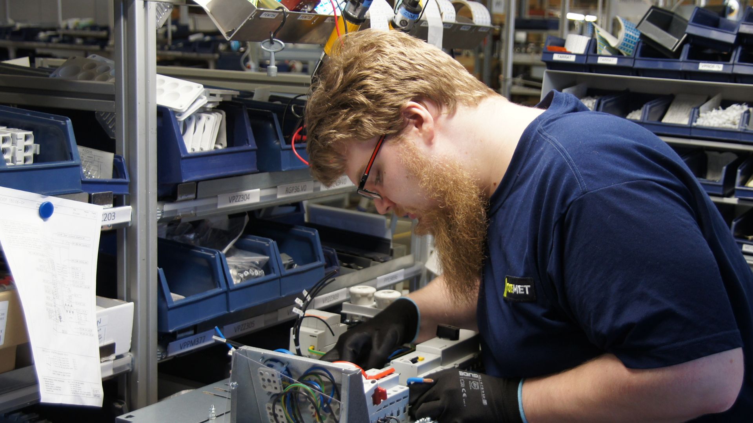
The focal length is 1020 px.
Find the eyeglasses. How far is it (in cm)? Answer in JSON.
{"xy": [369, 170], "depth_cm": 188.8}
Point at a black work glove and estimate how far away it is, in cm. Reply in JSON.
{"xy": [378, 336], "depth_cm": 207.2}
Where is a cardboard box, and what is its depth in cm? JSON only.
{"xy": [114, 323], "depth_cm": 203.9}
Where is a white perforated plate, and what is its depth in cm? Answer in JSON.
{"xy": [85, 70], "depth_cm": 233.3}
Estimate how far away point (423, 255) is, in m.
2.955
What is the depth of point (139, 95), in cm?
202.0
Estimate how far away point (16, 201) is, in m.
1.840
